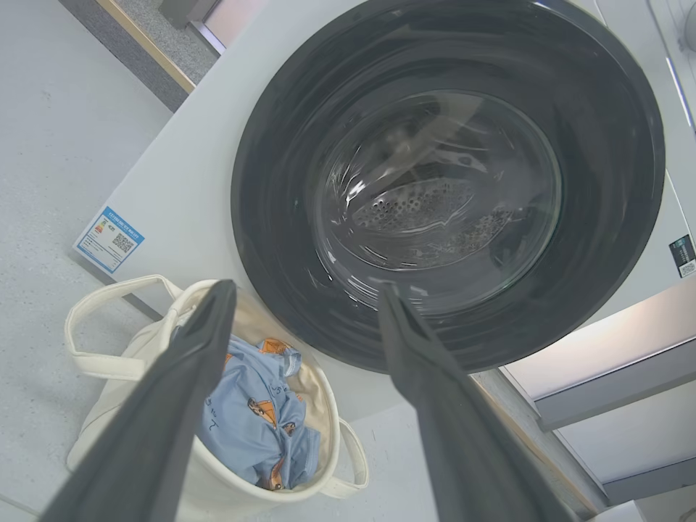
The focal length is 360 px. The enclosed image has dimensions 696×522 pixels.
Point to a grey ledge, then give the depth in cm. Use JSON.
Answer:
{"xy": [663, 371], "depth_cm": 162.5}

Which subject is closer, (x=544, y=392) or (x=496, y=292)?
(x=496, y=292)

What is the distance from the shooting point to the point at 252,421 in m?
0.40

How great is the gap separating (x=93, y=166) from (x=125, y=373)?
47.9cm

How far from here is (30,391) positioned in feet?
1.23

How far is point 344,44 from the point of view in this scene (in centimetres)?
31.7

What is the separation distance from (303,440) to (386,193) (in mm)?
321

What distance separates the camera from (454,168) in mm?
429

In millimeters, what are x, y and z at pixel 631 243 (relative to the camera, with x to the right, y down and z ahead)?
(303, -18, 399)

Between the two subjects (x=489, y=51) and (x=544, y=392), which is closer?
(x=489, y=51)

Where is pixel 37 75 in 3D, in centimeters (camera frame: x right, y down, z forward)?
(-59.4, -35.6, 59.8)

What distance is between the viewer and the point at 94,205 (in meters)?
0.57

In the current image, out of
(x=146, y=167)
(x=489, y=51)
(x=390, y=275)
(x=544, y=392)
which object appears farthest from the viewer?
(x=544, y=392)

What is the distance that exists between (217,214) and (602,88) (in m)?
0.43

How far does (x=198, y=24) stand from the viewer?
0.93 metres

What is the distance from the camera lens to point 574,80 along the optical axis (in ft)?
1.13

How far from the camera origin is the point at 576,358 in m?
1.73

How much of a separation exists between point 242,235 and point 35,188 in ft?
1.25
